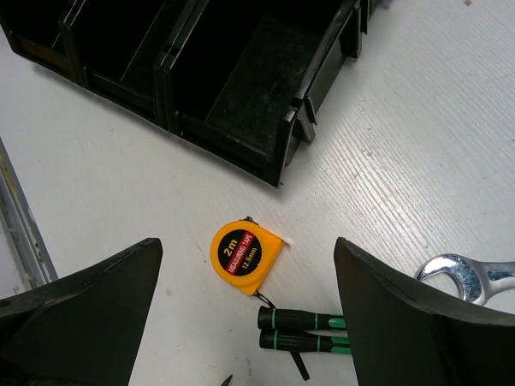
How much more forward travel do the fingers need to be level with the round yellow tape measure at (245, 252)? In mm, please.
72mm
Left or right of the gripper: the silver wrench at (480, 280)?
Right
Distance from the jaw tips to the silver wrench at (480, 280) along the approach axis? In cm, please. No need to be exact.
4cm
